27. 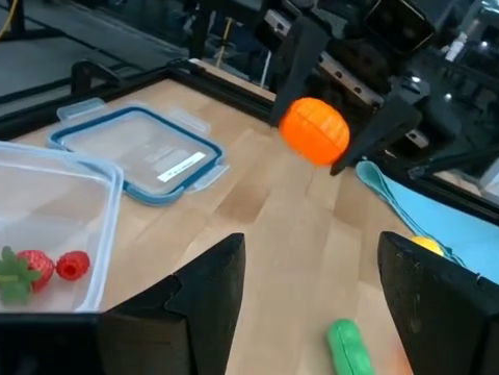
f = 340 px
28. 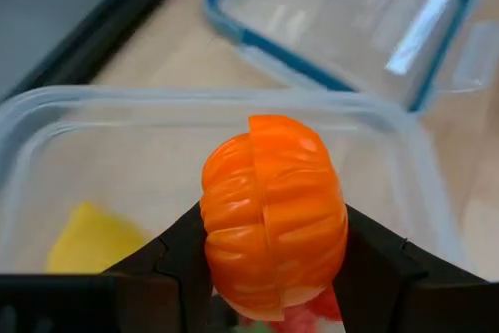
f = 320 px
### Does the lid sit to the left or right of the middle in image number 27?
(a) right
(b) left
(b) left

